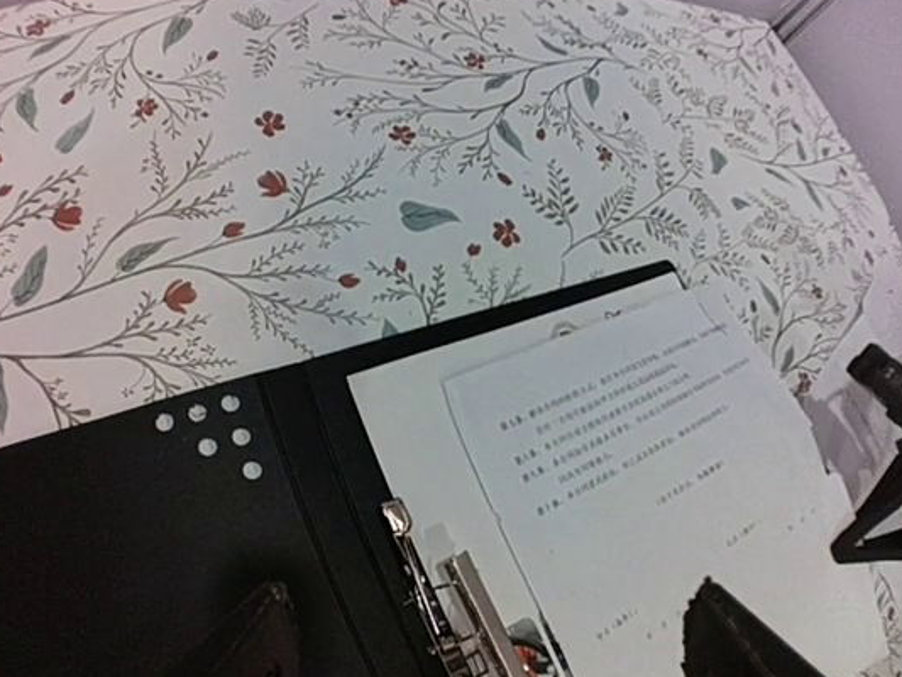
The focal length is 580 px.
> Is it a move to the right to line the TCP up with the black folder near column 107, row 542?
Nope.
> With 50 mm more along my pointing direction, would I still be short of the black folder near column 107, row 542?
Yep.
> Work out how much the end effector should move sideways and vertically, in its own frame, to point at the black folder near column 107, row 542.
152 mm left, then 70 mm down.
